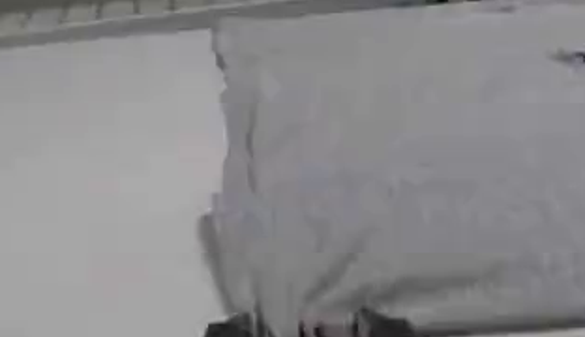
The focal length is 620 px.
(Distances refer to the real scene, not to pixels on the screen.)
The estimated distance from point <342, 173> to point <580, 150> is 13 centimeters.
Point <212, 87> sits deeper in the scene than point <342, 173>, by 14 centimeters.
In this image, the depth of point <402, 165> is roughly 34 centimeters.
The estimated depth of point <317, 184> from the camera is 33 centimeters.
